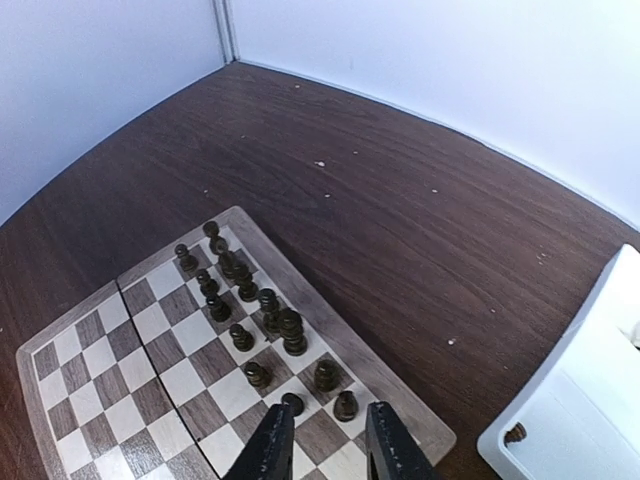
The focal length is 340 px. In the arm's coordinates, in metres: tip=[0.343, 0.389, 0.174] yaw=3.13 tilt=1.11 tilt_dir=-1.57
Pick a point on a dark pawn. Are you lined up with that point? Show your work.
Dark pawn: pixel (345, 407)
Going straight down, the gripper lands at: (338, 448)
Error right in the picture ≈ 0.005 m
Error up in the picture ≈ 0.022 m
Picture right, in the arm's axes = (cos(yaw), sin(yaw)) = (cos(3.13), sin(3.13)) = (-1.000, 0.012)
Picture up, in the arm's axes = (-sin(yaw), cos(yaw)) = (-0.012, -1.000)
Move = error right * picture right + error up * picture up = 0.005 * (-1.000, 0.012) + 0.022 * (-0.012, -1.000) = (-0.005, -0.022) m
Target = tip + move = (0.343, 0.389) + (-0.005, -0.022) = (0.338, 0.367) m
Distance to move = sqrt((-0.005)^2 + (-0.022)^2) = 0.023 m
Lined up (within 0.02 m)? 0.023 >= 0.02, so no
